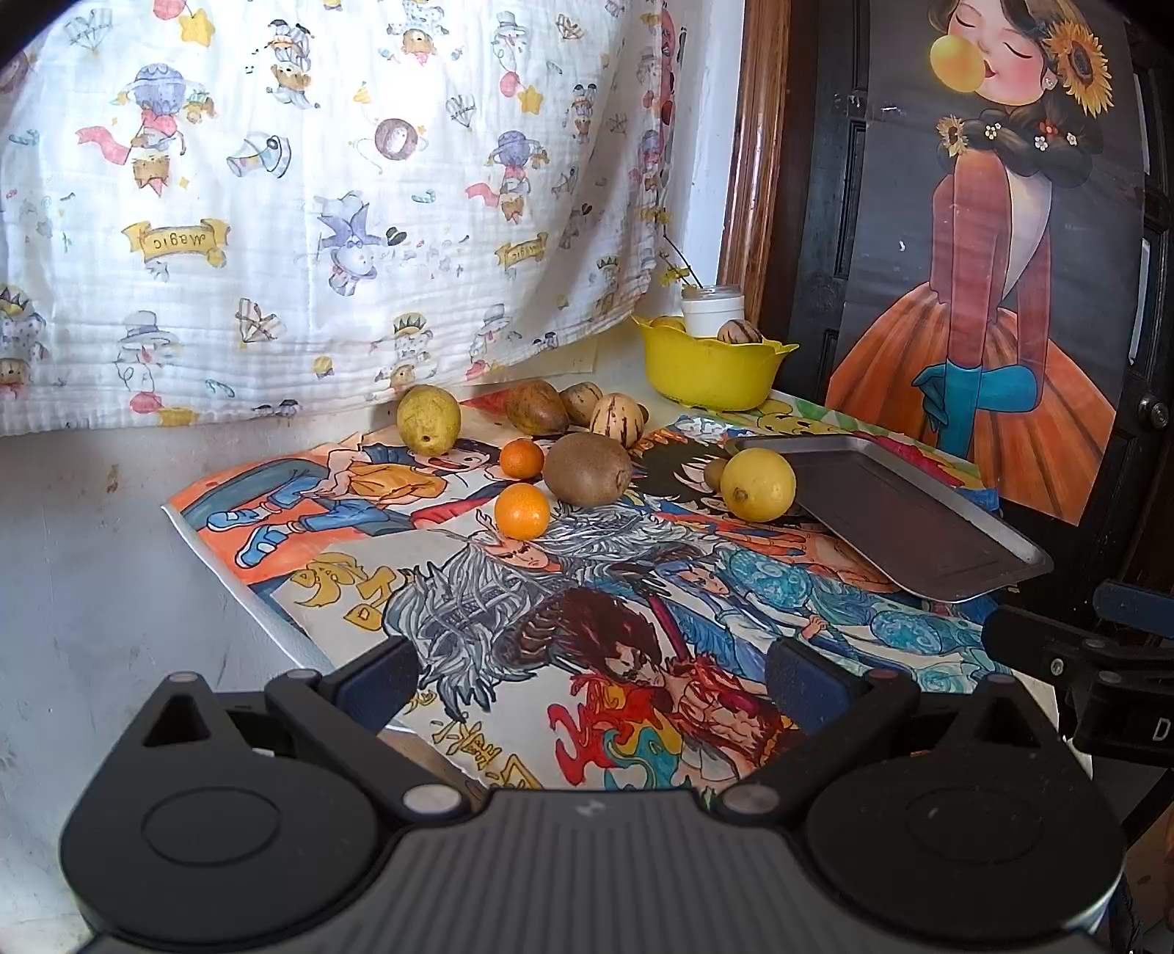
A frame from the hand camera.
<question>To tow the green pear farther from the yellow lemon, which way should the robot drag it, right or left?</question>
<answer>left</answer>
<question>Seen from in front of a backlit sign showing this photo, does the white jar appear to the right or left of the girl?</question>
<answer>left</answer>
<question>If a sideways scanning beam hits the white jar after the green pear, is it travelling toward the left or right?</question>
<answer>right</answer>
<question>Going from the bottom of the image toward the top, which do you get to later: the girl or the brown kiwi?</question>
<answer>the girl</answer>
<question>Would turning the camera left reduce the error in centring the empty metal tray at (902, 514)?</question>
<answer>no</answer>
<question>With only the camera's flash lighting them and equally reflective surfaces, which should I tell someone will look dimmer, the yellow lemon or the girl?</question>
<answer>the girl</answer>
